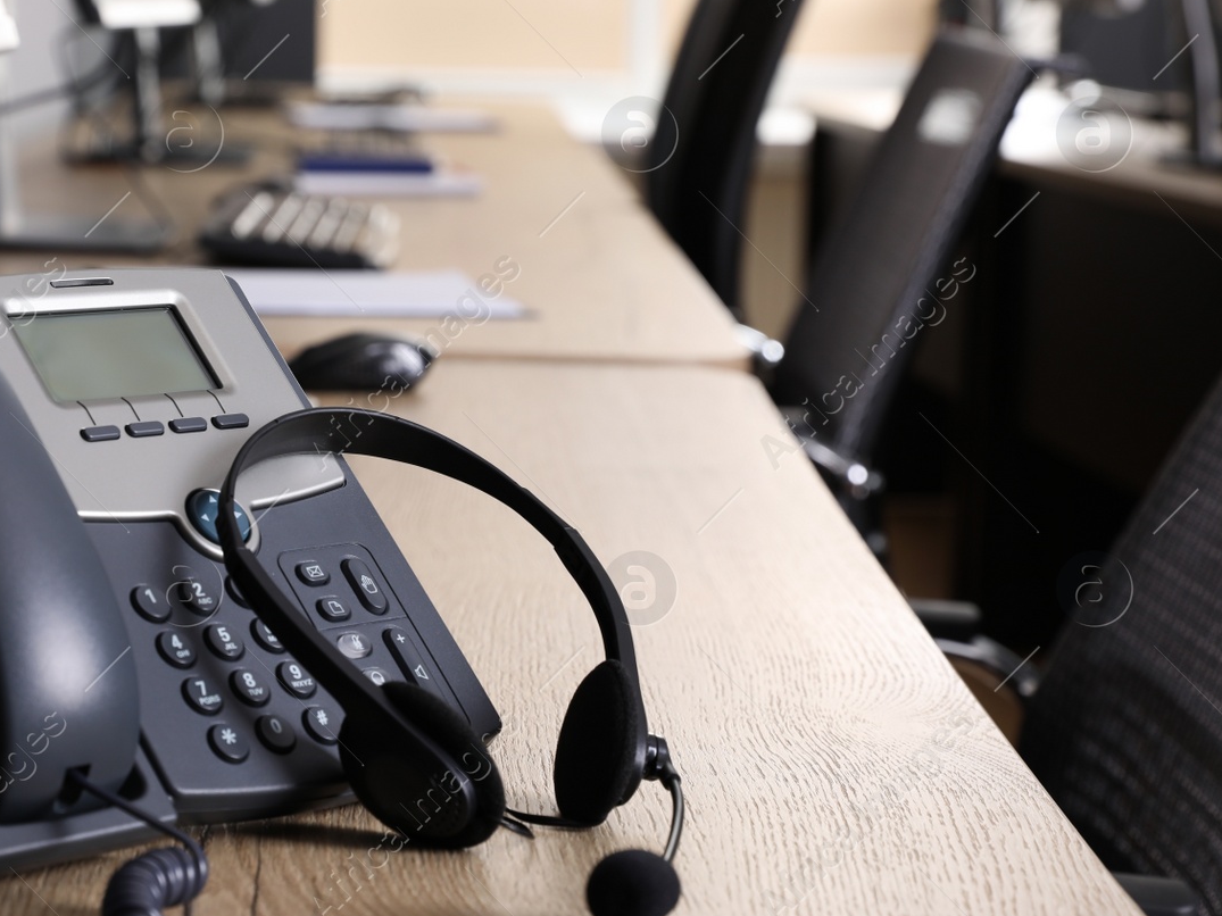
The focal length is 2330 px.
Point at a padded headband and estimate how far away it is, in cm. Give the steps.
Pixel: (421, 455)
Opposite edges: (224, 481), (617, 593)
Apparent size = √((617 − 224)² + (593 − 481)²) = 409 px
Physical size ≈ 13.9 cm
Depth = focal length × physical size / apparent size = 2330 × 13.9 / 409 = 79.2 cm
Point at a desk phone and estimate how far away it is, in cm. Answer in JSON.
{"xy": [46, 548], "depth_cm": 69.5}
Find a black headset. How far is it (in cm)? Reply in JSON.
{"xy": [435, 735], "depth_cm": 71.6}
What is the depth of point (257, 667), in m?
0.748
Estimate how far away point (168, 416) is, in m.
0.816
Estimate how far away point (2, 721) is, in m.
0.671
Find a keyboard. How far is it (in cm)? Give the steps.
Pixel: (299, 230)
Opposite edges: (206, 224), (399, 235)
Apparent size = √((399 − 206)² + (235 − 224)²) = 193 px
Physical size ≈ 14.6 cm
Depth = focal length × physical size / apparent size = 2330 × 14.6 / 193 = 176.3 cm
